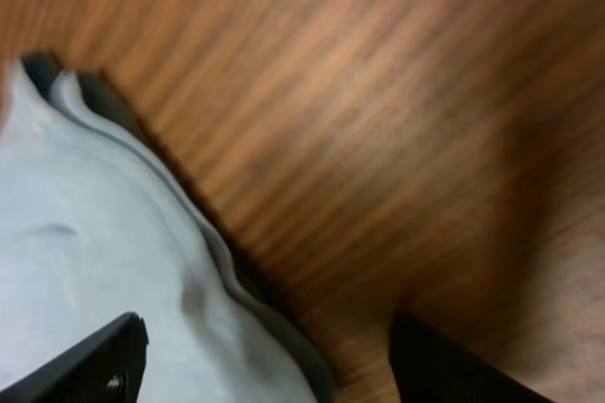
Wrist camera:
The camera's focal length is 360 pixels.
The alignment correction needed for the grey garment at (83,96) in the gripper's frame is 2 inches to the left and 2 inches up.
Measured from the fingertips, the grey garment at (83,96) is 3 inches away.
